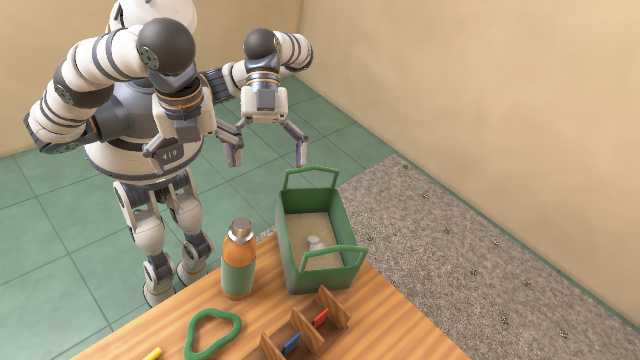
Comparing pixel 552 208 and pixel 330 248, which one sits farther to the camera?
pixel 552 208

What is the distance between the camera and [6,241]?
1.711 metres

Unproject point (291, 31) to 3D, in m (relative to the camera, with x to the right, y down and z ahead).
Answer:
(-0.244, -1.271, 3.038)

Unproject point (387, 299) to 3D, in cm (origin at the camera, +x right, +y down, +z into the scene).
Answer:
(20.2, 35.8, 106.4)

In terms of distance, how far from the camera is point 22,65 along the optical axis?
1.850 meters

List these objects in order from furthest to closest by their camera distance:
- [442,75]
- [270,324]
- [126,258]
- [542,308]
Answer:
[442,75], [542,308], [126,258], [270,324]

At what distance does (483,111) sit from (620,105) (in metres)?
0.668

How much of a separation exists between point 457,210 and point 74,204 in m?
2.366

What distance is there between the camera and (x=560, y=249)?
2.240m

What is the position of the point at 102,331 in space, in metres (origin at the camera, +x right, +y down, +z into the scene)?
(-0.931, 0.649, 1.520)

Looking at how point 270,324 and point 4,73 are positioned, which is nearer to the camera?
point 270,324

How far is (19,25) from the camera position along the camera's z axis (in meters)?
1.742

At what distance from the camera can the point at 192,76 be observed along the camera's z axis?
1.630 feet

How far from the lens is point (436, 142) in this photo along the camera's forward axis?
8.428 ft

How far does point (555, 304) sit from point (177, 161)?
2.224m

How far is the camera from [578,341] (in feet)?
6.362

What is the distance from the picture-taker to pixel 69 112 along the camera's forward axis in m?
0.648

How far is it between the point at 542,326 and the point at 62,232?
2.598 m

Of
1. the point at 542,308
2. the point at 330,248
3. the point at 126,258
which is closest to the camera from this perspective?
the point at 330,248

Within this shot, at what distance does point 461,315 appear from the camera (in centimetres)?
190.9

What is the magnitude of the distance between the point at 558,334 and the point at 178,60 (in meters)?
2.335

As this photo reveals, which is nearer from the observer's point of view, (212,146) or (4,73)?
(4,73)

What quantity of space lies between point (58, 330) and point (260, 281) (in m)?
1.091
